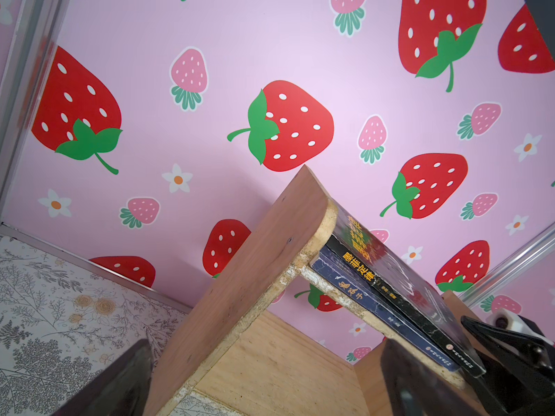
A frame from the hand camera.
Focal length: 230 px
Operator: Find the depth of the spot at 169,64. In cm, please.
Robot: about 42.9 cm
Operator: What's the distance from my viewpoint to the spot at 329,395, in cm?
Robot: about 42.5 cm
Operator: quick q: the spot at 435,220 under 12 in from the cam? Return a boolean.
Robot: false
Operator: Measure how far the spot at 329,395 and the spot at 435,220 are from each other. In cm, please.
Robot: about 50.1 cm
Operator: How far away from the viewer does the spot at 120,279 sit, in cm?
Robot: about 56.6 cm
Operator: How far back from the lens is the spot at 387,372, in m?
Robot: about 0.094 m
